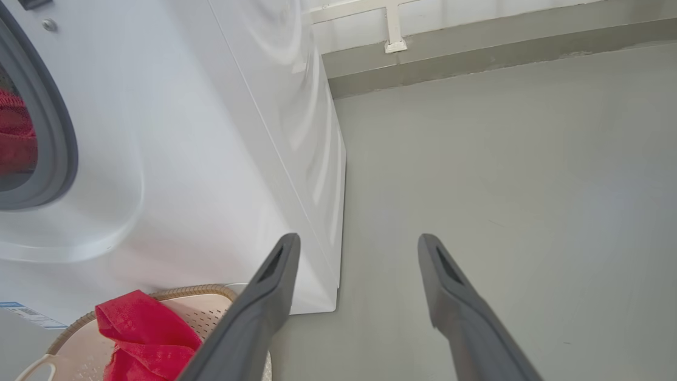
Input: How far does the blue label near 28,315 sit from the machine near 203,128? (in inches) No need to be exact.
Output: 22 in
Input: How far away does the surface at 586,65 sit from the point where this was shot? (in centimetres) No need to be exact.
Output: 70 cm
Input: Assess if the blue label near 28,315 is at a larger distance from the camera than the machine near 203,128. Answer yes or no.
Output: yes
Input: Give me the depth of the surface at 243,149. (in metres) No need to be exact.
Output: 0.23 m
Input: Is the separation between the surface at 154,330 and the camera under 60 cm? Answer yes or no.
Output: yes
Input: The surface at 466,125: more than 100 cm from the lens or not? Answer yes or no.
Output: no
